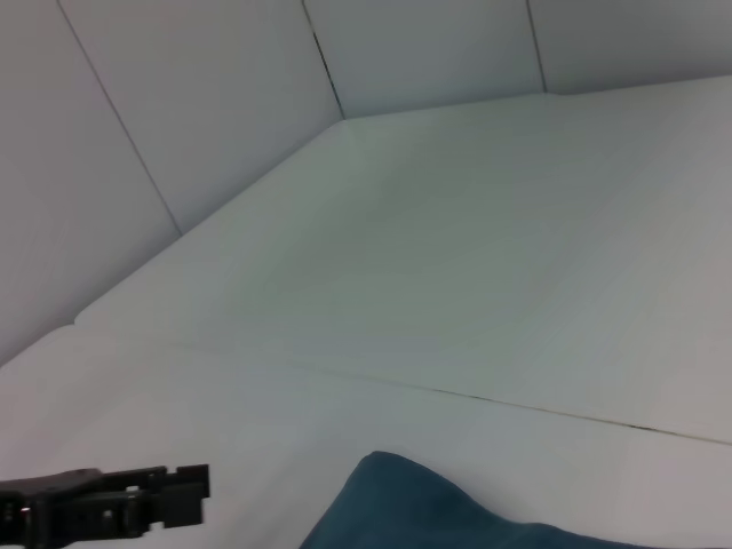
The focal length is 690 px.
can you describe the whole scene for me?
a mostly bare, pale flat surface fills the view, with a thin seam running across it and light grey panels standing along the back. some dark teal fabric pokes in at the bottom edge, and a black gripper part shows in the lower left corner.
Depth estimate for the point at pixel (173, 103), please.
about 0.980 m
In this photo, does the pale white flat bench at pixel (480, 276) lie less than 1 m from the point the shot was taken from? (yes/no)
yes
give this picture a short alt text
teal cloth on a pale surface
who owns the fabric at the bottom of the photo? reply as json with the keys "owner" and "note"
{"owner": null, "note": "can't tell who owns it from a photo"}
